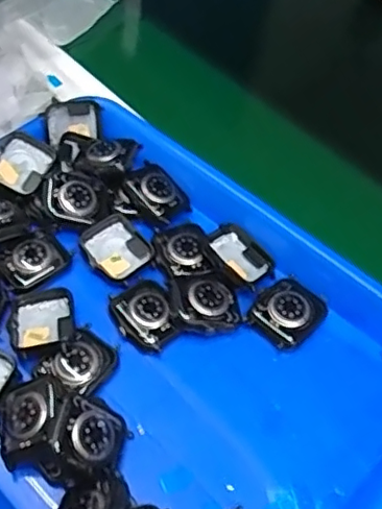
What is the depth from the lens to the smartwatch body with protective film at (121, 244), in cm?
39.9
